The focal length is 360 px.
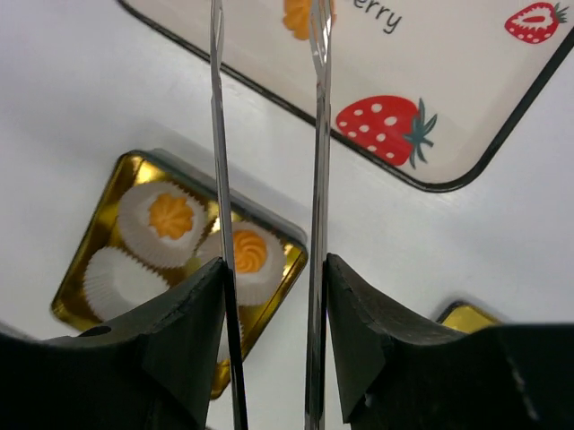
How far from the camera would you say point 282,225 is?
0.312 m

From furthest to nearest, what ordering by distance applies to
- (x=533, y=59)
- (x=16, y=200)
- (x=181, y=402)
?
(x=16, y=200), (x=533, y=59), (x=181, y=402)

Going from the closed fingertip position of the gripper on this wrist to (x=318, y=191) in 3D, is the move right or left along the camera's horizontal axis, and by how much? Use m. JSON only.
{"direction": "right", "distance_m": 0.033}

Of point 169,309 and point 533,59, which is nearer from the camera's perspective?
point 169,309

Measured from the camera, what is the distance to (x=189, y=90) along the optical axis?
12.09 inches

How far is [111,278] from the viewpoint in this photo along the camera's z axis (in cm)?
34.3

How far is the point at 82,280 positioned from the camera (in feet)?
1.049

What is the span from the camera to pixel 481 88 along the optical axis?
0.958ft

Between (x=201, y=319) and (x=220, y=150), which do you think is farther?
(x=220, y=150)

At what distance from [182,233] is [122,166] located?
0.081 m

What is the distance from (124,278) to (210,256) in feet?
0.315

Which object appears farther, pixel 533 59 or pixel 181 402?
pixel 533 59

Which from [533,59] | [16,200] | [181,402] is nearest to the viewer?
[181,402]

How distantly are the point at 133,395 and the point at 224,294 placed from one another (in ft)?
0.258

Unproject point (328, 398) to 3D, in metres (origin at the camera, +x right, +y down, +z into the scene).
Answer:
(0.043, 0.192, 0.373)

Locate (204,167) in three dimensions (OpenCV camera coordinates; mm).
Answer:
(-76, -46, 324)

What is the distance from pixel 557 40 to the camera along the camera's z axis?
0.279 metres

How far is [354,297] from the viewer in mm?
96

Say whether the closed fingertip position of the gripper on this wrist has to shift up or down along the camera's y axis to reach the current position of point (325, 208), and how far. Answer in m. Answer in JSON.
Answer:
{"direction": "up", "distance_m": 0.028}

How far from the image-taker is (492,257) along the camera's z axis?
1.074ft

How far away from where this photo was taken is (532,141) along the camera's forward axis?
0.301 metres

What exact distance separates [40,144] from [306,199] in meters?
0.251

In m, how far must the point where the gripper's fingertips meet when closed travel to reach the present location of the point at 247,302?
0.183

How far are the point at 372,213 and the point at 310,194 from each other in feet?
0.194

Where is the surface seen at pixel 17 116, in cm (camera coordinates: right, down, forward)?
(-24.7, -9.2, 31.9)

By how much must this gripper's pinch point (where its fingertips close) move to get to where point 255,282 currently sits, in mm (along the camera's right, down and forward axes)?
(-26, 42, 188)

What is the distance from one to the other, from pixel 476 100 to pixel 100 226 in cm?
33.7
